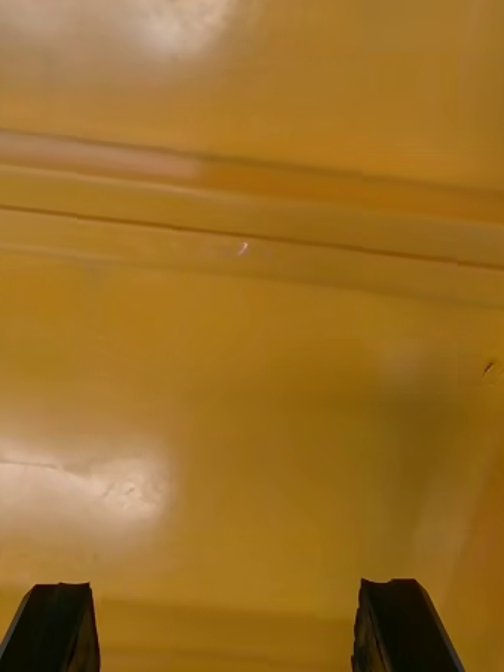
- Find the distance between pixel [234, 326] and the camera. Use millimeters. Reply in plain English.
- 289 millimetres or so.
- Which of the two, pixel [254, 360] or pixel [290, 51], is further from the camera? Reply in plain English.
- My answer is pixel [254, 360].
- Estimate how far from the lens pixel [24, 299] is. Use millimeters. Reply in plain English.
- Roughly 279 millimetres.
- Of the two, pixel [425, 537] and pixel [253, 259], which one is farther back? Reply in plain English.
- The farther one is pixel [425, 537].
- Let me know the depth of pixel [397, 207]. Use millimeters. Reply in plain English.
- 217 millimetres, roughly.
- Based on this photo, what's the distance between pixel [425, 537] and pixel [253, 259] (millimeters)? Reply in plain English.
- I get 219 millimetres.
